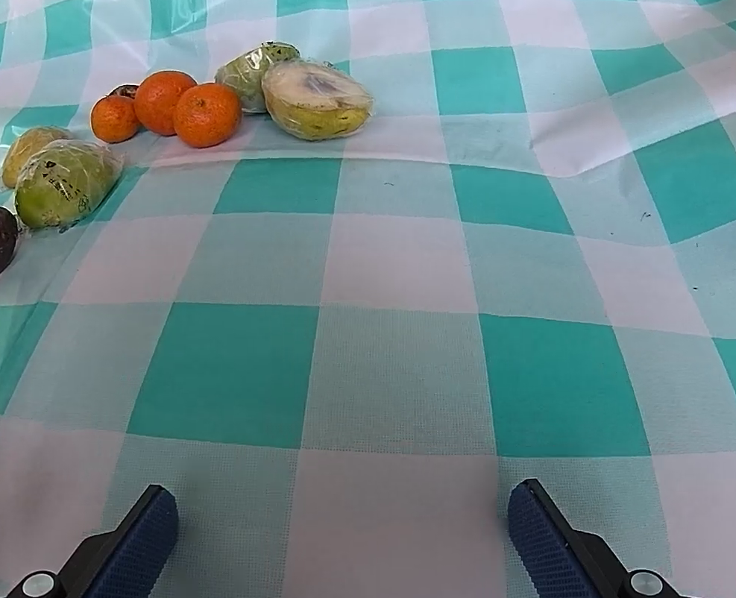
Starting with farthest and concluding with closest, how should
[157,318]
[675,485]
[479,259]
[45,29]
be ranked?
[45,29]
[479,259]
[157,318]
[675,485]

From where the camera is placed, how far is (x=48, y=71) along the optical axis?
11.90 inches

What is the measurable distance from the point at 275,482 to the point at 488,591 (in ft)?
0.21

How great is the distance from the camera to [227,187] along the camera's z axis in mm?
222

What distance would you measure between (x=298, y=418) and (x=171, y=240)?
109 mm

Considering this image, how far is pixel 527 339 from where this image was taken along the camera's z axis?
15.6 cm

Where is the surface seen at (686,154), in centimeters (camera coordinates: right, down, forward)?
(16.4, -8.2, 18.9)

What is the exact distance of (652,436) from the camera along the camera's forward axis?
0.422 ft

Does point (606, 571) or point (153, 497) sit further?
point (153, 497)

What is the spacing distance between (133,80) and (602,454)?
1.321ft

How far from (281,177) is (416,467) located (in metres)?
0.16

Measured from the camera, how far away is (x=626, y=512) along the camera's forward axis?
0.363ft

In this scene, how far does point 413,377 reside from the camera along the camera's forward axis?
14.3 centimetres

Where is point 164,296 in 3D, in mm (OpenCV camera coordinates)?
(-79, -3, 167)

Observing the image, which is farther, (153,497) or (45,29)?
(45,29)

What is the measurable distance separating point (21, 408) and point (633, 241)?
0.909 feet

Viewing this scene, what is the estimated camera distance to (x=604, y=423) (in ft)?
0.43

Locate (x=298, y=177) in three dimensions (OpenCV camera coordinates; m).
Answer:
(-0.034, -0.063, 0.227)

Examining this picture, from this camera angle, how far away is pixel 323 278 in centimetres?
17.4

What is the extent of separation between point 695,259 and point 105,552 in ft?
0.84

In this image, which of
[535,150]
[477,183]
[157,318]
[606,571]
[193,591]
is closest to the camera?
[606,571]

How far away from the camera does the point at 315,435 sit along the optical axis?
0.419 feet

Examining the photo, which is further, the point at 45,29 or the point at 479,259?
the point at 45,29
